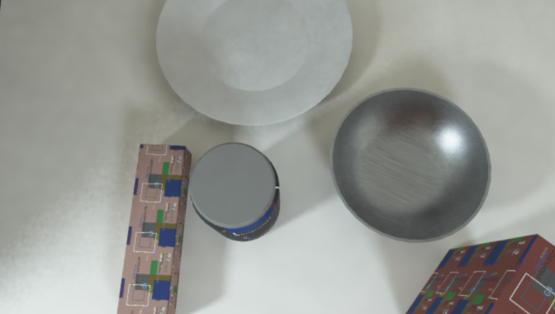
Q1. Please report the distance between the lens and the jar at (235, 191). Tell me briefly.
A1. Maybe 38.9 cm.

Q2. Say the depth of the plate at (253, 38). Tell me briefly.
A2. Around 55.8 cm.

Q3. Quick one: depth of point (436, 273)? Answer in a sentence.
A3. The depth is 47.7 cm.

Q4. From this vantage point, how far off is point (399, 130)? Tell me briefly.
A4. Roughly 52.3 cm from the viewpoint.

Q5. How far does the box at (154, 236) lie from the point of view of this shot? Answer in a sentence.
A5. The box at (154, 236) sits about 46.5 cm away.

Q6. Can you measure the bowl at (410, 164) to the jar at (235, 191)? Answer in a sentence.
A6. It's about 22.5 cm.

